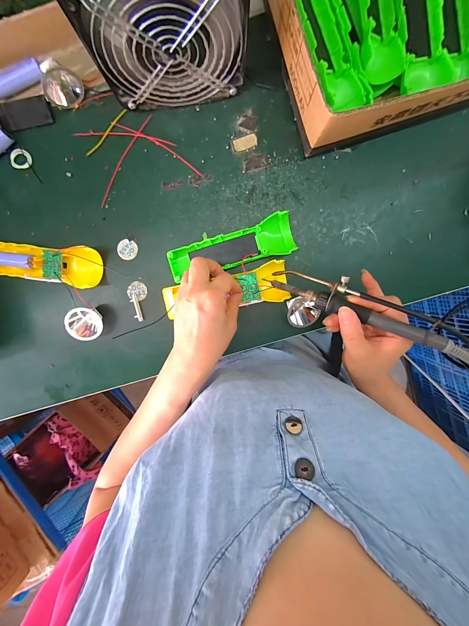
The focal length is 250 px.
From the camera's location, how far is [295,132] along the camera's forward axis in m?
0.321

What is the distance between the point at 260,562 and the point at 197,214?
33.8 centimetres

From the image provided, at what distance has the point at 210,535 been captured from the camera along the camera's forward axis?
156mm

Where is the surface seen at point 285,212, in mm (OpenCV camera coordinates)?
(63, -124, 311)

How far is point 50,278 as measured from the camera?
1.043ft

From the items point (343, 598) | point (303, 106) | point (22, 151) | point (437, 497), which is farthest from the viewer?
point (22, 151)

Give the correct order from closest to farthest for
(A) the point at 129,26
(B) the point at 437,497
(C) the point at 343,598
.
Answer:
(C) the point at 343,598, (B) the point at 437,497, (A) the point at 129,26

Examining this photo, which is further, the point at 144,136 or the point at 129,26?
the point at 144,136

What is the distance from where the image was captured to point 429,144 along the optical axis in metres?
0.324

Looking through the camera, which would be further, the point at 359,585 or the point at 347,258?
the point at 347,258

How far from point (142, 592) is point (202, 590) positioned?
34 mm

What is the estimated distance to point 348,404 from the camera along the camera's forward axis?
0.742 feet

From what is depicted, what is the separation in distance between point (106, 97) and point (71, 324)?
0.950 feet

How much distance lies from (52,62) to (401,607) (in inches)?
21.84

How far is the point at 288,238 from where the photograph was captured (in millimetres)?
331

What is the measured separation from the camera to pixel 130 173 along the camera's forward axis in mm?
329

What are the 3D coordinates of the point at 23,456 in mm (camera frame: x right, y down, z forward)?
(-737, 501, 882)

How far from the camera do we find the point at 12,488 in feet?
1.880

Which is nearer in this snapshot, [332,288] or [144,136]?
[332,288]

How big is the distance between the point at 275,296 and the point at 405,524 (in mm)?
232

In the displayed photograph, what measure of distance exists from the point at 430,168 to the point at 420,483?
36.5 centimetres

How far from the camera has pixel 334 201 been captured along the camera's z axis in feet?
1.088

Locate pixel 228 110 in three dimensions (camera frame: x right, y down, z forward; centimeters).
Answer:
(-0.8, -25.6, 31.9)
